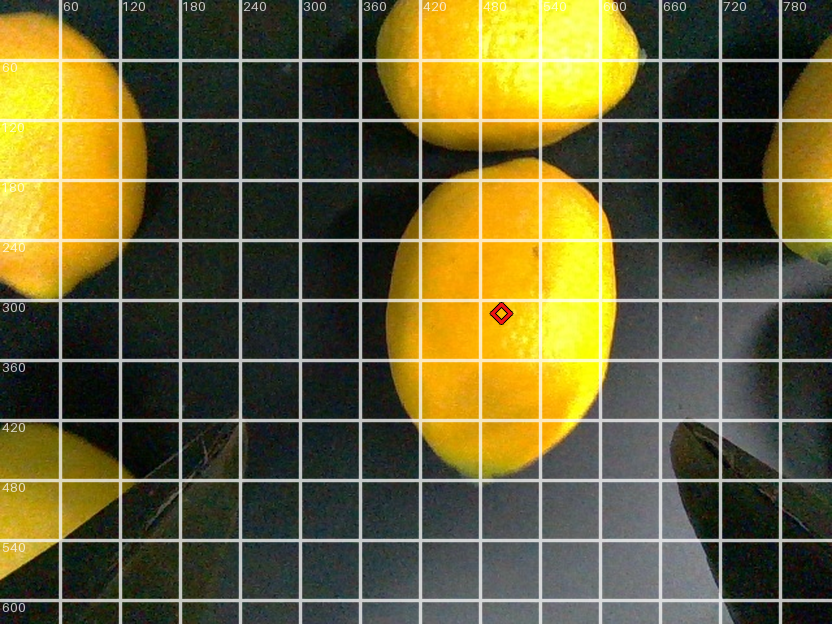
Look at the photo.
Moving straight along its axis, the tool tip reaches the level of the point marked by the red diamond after 2.9 cm.
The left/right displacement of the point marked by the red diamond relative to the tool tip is 1.2 cm right.
